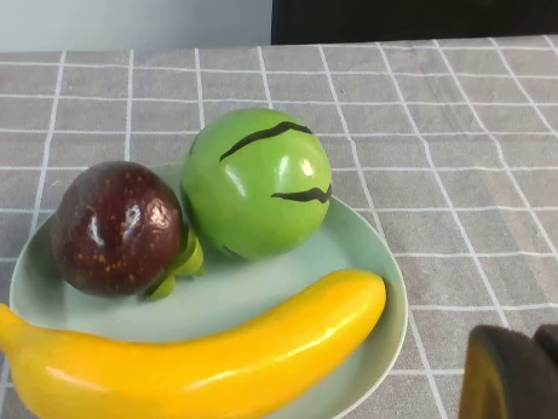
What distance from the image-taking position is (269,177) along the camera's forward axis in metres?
0.34

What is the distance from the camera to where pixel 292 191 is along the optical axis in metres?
0.34

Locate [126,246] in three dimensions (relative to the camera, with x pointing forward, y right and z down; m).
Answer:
(0.325, -0.068, 0.017)

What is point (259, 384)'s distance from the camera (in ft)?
0.96

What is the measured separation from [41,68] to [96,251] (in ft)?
0.90

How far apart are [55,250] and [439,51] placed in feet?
1.24

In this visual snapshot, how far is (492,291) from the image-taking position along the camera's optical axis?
389 mm

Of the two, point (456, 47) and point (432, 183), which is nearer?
point (432, 183)

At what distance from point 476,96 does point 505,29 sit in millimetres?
189

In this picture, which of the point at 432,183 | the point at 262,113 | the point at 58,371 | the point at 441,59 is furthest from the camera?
the point at 441,59

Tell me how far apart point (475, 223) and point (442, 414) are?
5.50 inches

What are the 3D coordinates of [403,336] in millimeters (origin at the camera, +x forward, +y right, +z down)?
(337, 57, 58)

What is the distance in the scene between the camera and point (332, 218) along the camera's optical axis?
15.64 inches

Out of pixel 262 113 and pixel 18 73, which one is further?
pixel 18 73

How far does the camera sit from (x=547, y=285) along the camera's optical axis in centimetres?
39.5

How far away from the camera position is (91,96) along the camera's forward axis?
52.1 centimetres

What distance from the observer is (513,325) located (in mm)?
370

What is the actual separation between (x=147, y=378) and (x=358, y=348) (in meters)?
0.11

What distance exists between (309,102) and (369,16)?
20.5 cm

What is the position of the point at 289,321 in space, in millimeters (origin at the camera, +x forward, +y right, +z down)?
(317, 5, 49)

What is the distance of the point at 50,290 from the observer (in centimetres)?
36.1

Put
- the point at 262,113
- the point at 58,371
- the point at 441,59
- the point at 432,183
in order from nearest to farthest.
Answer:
the point at 58,371 → the point at 262,113 → the point at 432,183 → the point at 441,59

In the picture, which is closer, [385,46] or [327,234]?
[327,234]
